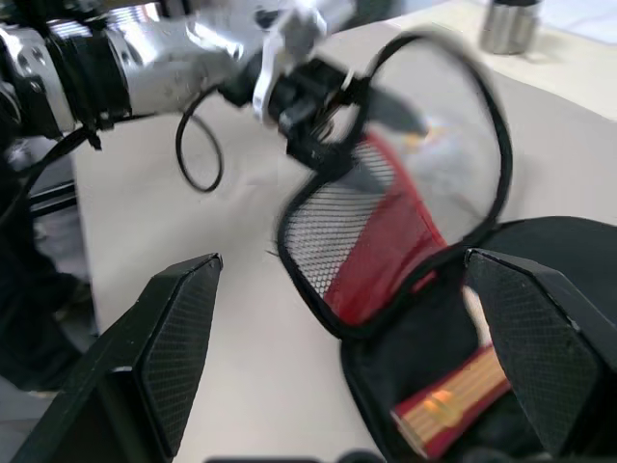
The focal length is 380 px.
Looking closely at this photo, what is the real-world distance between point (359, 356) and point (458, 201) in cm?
18.2

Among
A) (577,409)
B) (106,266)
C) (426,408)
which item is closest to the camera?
(577,409)

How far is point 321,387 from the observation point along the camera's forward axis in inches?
10.12

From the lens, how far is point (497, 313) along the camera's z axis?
92mm

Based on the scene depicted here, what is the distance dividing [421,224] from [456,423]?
0.137 metres

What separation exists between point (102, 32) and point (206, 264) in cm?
23.4

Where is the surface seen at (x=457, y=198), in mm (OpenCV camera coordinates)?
(146, -31, 361)

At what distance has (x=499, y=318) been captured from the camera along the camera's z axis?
0.090m

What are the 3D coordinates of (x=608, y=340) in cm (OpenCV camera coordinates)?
(5.0, 1.8, 6.2)

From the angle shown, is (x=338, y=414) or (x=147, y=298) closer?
(x=147, y=298)

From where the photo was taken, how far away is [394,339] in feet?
0.894

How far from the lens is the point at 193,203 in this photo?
1.297 feet

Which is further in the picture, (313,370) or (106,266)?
(106,266)

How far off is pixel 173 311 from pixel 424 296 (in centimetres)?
25.0

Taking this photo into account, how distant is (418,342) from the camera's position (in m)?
0.270

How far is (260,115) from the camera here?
0.273 meters

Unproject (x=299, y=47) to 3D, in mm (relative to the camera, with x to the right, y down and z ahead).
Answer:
(-3, -118, 244)

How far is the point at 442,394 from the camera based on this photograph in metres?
0.235

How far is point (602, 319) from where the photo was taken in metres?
0.066

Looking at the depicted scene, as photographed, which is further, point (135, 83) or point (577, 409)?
point (135, 83)

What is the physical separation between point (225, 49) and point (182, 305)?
0.240 metres

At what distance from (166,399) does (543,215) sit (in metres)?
0.368

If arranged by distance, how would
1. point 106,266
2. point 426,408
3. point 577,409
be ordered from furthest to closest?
point 106,266, point 426,408, point 577,409
